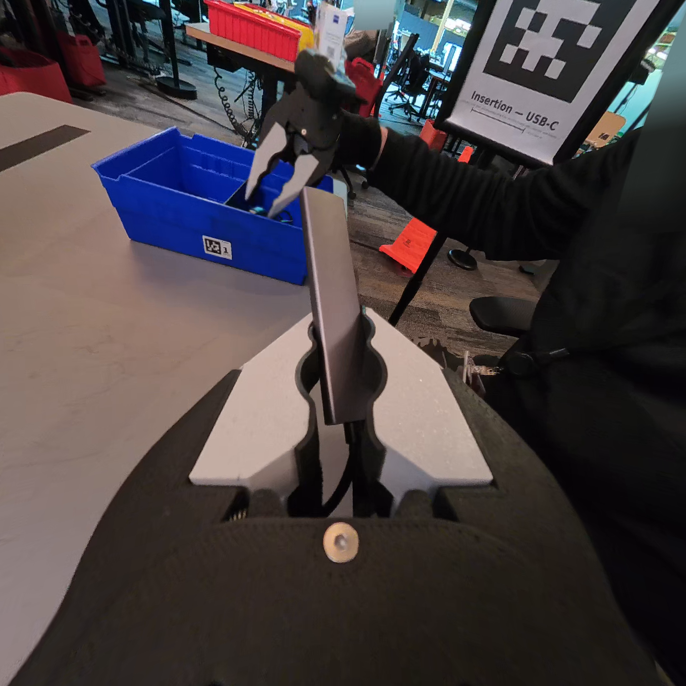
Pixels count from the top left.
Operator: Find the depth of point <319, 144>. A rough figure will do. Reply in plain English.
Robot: 37 centimetres, roughly.
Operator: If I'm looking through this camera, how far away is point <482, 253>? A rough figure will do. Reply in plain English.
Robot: It's roughly 250 centimetres from the lens.
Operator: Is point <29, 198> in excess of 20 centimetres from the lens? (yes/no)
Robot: Yes
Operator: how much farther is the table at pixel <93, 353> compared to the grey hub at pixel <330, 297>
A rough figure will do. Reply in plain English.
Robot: 19 centimetres farther.
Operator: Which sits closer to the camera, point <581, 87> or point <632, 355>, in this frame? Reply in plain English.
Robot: That's point <632, 355>.
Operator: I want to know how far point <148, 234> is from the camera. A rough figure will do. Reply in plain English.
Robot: 42 centimetres, roughly.
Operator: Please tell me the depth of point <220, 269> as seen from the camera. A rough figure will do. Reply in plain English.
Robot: The depth is 44 centimetres.
